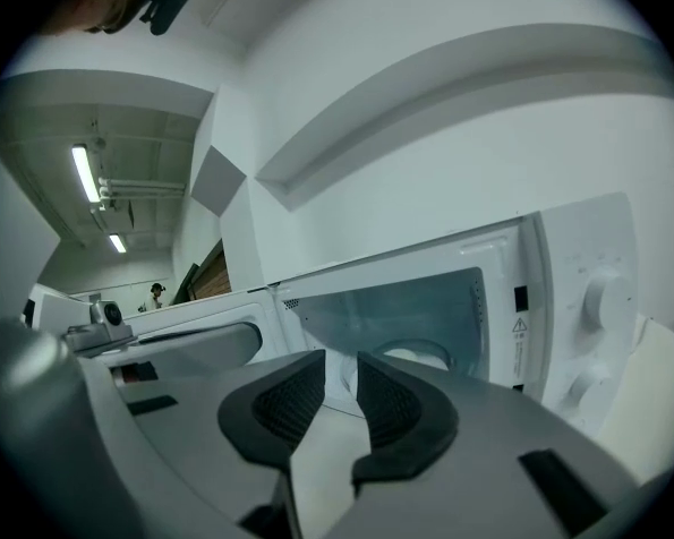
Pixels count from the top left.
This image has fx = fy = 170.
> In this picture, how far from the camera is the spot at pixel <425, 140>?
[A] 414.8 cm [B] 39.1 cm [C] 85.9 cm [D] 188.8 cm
B
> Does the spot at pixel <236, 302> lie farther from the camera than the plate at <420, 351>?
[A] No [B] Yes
A
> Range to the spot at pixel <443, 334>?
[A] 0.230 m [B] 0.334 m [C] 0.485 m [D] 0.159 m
B
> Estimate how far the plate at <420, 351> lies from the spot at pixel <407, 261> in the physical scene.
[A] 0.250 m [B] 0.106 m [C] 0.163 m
A
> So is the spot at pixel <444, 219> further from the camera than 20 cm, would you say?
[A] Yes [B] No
A
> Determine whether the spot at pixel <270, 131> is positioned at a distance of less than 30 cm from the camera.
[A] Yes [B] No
B
